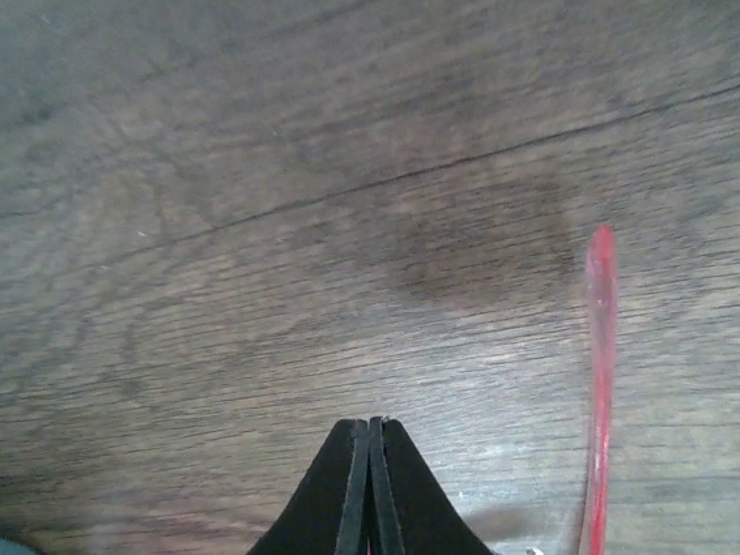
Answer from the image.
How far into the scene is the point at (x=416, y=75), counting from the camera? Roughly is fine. I'd say 11 cm.
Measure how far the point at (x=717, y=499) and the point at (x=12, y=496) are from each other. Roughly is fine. It comes to 21 cm.
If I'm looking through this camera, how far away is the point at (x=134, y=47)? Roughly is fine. Roughly 13 cm.
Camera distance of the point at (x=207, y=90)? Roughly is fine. Approximately 12 cm.
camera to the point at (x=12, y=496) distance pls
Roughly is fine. 17 cm from the camera.
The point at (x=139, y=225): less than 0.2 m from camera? Yes.
